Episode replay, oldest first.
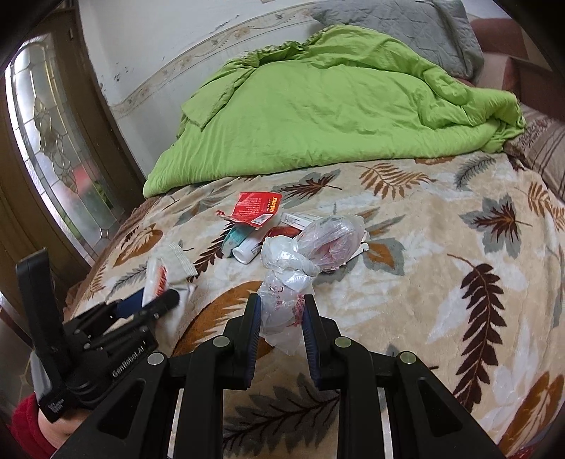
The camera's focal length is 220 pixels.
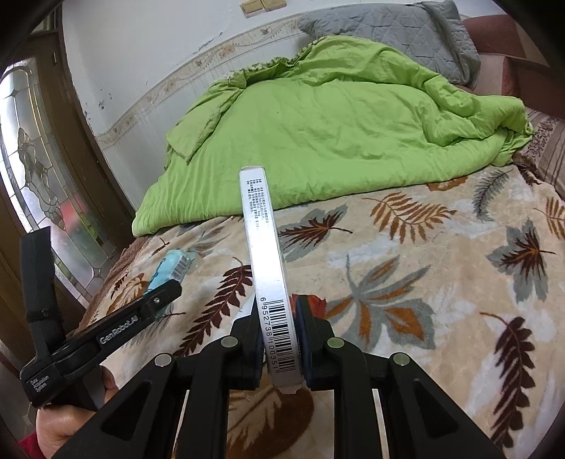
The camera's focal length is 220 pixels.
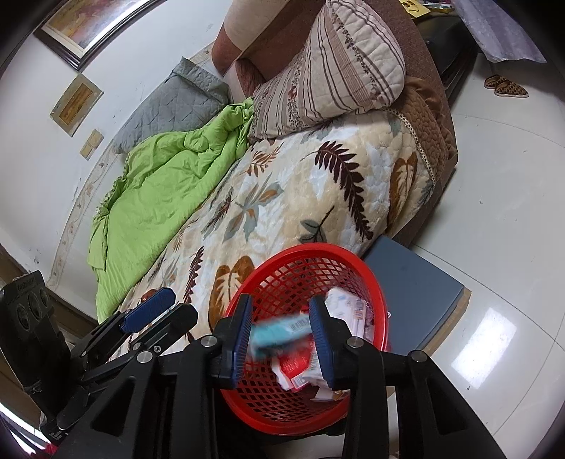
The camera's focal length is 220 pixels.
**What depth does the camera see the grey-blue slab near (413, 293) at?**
approximately 295 mm

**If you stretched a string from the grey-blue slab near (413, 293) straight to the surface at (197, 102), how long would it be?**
approximately 1170 mm

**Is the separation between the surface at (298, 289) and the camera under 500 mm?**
yes

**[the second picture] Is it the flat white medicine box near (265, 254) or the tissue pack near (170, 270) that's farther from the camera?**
the tissue pack

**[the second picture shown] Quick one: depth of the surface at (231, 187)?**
approximately 500 mm

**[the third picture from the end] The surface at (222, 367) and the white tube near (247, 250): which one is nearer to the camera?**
the surface at (222, 367)

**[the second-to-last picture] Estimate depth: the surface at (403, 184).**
approximately 372 mm

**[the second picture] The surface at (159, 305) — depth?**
approximately 165 mm

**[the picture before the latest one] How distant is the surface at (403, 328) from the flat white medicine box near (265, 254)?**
approximately 176 mm

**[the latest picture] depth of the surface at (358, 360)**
approximately 64 mm

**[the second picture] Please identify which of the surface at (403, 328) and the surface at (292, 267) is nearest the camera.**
the surface at (403, 328)

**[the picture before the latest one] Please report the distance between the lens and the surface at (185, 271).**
approximately 211 mm

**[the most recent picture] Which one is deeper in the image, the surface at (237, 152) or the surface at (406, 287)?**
the surface at (237, 152)

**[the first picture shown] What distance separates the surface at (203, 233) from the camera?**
approximately 393 mm

